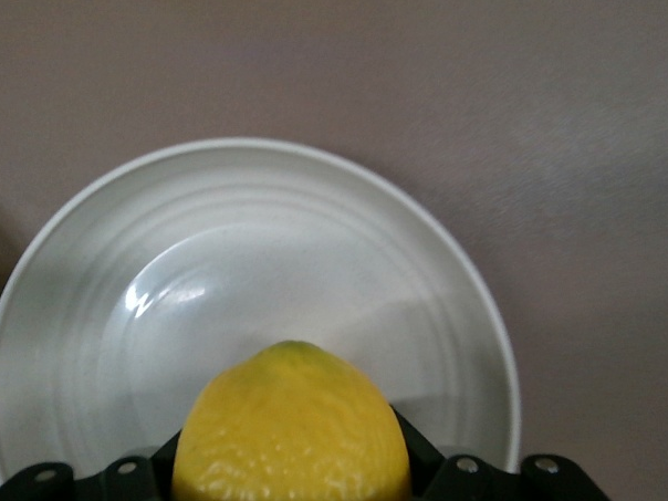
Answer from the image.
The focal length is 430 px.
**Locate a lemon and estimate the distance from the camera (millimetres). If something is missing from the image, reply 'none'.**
(293, 436), 103 mm

